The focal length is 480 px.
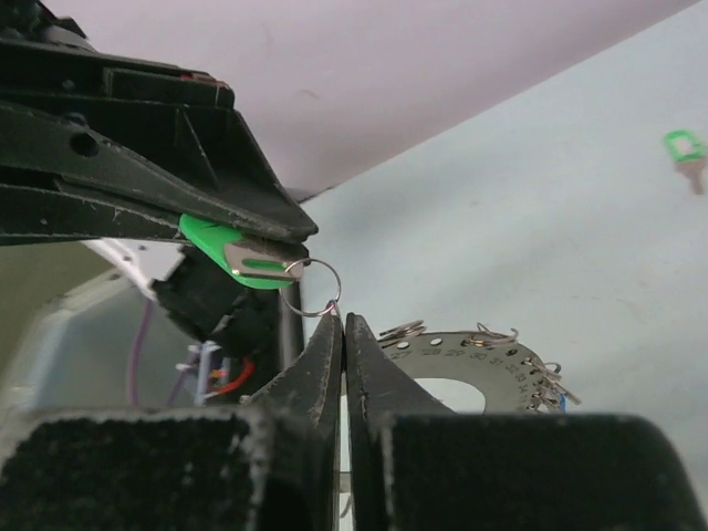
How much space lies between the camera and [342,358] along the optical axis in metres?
0.113

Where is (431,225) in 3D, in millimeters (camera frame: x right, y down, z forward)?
(93, -48, 573)

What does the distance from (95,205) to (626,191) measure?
479mm

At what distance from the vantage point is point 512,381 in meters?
0.190

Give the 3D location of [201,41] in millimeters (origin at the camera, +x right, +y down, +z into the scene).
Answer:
(-204, -300, 631)

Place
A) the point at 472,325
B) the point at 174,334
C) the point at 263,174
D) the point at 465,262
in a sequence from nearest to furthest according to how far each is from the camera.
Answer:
the point at 263,174, the point at 472,325, the point at 465,262, the point at 174,334

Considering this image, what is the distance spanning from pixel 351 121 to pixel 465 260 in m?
0.333

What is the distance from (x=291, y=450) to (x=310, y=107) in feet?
2.382

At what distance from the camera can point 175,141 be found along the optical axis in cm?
19.0

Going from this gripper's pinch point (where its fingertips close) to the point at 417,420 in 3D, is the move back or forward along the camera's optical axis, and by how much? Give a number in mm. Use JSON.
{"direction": "back", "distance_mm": 115}

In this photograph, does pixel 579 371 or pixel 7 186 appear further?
pixel 579 371

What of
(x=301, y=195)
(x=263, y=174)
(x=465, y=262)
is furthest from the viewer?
(x=301, y=195)

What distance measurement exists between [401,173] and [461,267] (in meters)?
0.211

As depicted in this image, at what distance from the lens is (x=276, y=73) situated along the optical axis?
672 mm

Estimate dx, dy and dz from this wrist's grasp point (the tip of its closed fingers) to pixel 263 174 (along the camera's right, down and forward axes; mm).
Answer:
(-33, -53, 35)

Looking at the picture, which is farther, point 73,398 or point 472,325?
point 73,398

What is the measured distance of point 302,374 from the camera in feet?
0.307

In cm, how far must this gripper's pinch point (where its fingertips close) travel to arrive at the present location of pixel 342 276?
44.3

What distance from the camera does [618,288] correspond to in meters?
0.415

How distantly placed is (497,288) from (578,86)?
1.046 ft

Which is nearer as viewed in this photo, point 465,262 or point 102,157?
point 102,157

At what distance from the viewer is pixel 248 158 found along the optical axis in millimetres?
191

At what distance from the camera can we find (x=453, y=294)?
493mm

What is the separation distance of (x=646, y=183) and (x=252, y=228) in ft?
1.489

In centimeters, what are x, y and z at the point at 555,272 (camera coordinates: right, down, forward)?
(19.2, 0.7, 45.3)

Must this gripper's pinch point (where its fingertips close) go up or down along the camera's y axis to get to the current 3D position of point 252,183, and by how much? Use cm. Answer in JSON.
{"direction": "up", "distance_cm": 4.9}

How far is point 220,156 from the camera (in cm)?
19.3
